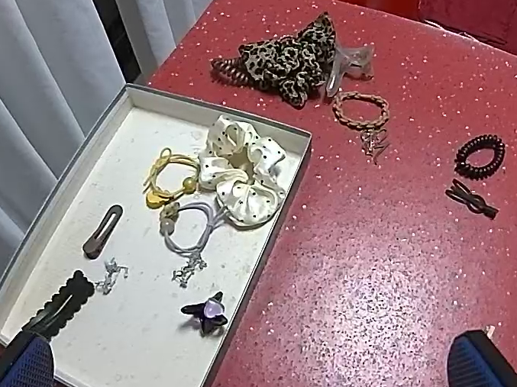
A graduated filter darkens the photo progressively toward its bottom edge. Which of the dotted cream scrunchie or the dark clip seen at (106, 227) gets darkened more?
the dark clip

If the camera swivels sideways, in which direction, left or right, does the dark clip get centred before it is lost?
left

In the camera image, the dark clip is present on which side of the dotted cream scrunchie: right or left?
left

Held at the same distance in front of a wrist camera, which would block less of the view, the dotted cream scrunchie or the tray seen at (127, 351)?
the dotted cream scrunchie

Is the dotted cream scrunchie more likely than the tray seen at (127, 351) to fit entirely within the robot hand?
yes

With y measured downward from the top of the image, whose center has the lower y number, the dark clip or the dotted cream scrunchie?
the dotted cream scrunchie

